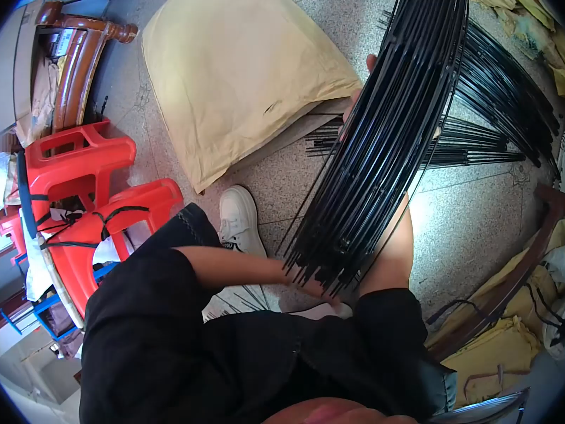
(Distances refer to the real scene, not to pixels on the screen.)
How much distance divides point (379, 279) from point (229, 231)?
1.202 feet

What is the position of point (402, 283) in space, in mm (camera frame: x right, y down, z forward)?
(177, 107, 273)

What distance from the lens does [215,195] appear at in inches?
24.63

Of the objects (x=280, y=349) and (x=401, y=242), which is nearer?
(x=280, y=349)

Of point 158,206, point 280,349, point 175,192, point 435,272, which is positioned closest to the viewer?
point 280,349

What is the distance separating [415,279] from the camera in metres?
0.505

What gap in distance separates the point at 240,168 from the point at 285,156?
13.2 centimetres

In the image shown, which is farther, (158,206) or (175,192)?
(175,192)

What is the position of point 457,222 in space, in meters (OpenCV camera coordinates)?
(0.448, 0.029, 0.424)

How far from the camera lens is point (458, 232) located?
1.405 feet

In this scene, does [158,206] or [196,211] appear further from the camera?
[158,206]

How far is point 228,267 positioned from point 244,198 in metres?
0.277

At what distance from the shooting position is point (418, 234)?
0.469 meters

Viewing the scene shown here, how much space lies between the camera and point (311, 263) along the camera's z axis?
0.874ft

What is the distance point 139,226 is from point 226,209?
0.661 meters

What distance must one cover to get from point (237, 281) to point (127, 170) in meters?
0.835

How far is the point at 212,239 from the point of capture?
436 millimetres

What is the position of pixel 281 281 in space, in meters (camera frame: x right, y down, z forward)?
(-0.002, 0.114, 0.347)

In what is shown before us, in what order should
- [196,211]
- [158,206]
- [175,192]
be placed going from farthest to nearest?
[175,192]
[158,206]
[196,211]

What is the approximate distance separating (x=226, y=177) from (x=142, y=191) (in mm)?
284

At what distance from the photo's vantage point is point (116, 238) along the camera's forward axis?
725 millimetres

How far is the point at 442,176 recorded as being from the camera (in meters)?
0.405

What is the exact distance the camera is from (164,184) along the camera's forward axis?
0.670 meters
